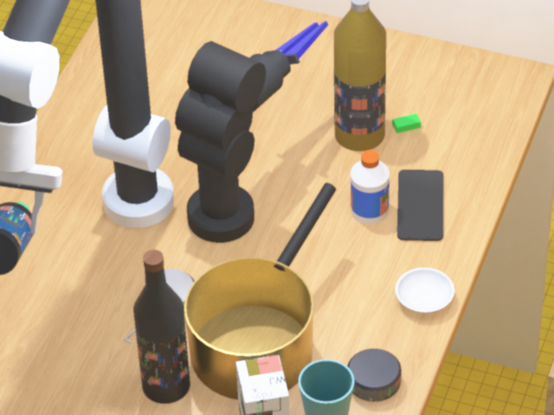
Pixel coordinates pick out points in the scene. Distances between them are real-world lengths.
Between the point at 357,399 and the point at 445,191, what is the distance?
469mm

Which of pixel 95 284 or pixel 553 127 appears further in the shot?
pixel 553 127

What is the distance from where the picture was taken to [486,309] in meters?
4.436

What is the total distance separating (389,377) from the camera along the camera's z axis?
11.081ft

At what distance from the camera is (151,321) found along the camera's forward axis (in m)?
3.258

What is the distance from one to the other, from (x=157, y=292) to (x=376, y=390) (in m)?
0.386

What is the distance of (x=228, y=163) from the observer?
3489 mm

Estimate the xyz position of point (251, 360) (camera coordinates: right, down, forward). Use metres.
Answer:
(-0.039, 0.231, 3.305)

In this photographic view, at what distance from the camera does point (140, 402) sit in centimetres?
340.1

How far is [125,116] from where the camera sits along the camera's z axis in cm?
349.2

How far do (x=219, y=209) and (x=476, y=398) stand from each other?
3.603ft

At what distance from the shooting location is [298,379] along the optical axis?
341.2cm

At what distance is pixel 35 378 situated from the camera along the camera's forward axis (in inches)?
135.40

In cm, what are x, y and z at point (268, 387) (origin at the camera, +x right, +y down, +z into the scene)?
(-1.2, 27.0, 326.7)

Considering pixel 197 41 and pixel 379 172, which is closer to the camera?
pixel 379 172

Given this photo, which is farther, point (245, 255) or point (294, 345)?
point (245, 255)

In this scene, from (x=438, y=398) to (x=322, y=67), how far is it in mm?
905

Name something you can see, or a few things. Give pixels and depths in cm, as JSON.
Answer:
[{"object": "box", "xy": [261, 387], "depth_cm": 326.8}, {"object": "block", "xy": [406, 123], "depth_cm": 378.2}]
